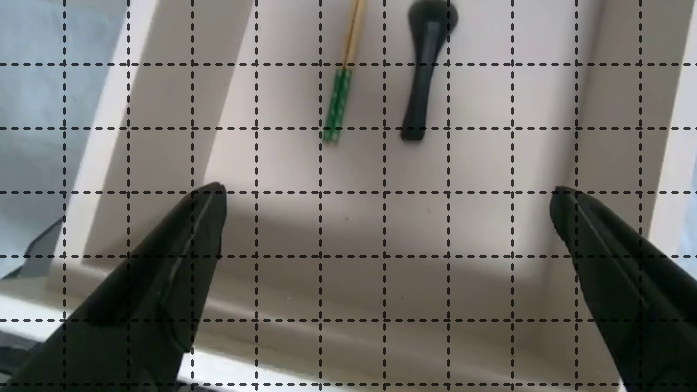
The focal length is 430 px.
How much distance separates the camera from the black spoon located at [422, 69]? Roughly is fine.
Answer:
17 inches
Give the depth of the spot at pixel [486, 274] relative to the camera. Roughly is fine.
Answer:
16 inches
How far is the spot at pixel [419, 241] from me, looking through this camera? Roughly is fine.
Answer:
16 inches
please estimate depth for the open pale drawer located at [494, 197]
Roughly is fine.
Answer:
16 inches
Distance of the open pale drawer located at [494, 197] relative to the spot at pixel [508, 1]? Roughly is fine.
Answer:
8 inches
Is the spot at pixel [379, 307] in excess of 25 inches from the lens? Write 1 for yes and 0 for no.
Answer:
0
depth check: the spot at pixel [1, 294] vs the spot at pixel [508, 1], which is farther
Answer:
The spot at pixel [508, 1]
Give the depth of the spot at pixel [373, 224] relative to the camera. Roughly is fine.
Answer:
16 inches
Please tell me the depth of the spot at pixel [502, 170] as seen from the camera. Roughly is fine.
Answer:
16 inches
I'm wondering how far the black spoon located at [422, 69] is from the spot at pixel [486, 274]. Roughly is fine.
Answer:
8 inches
